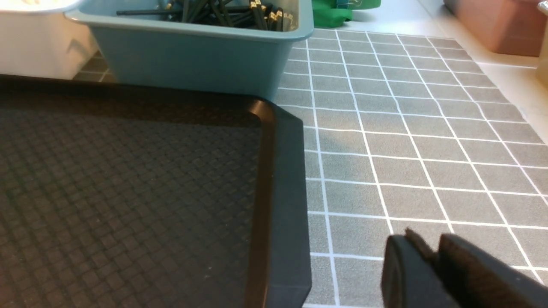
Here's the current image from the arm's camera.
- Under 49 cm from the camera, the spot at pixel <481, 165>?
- yes
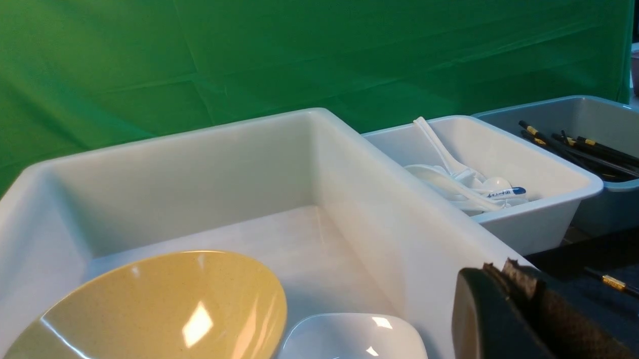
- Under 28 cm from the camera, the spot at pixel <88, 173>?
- no
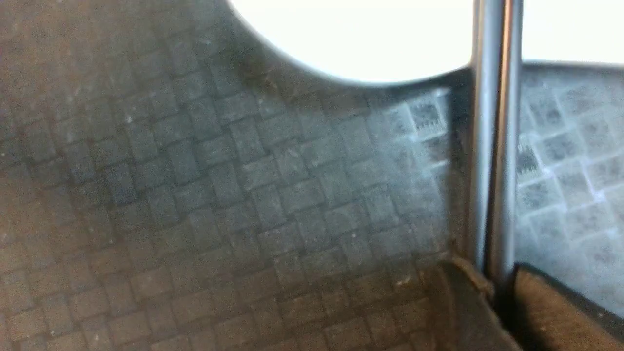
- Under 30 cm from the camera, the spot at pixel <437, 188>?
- yes
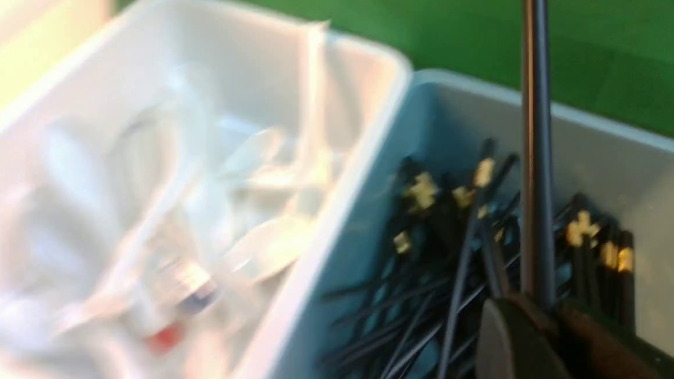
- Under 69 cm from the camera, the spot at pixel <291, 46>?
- yes
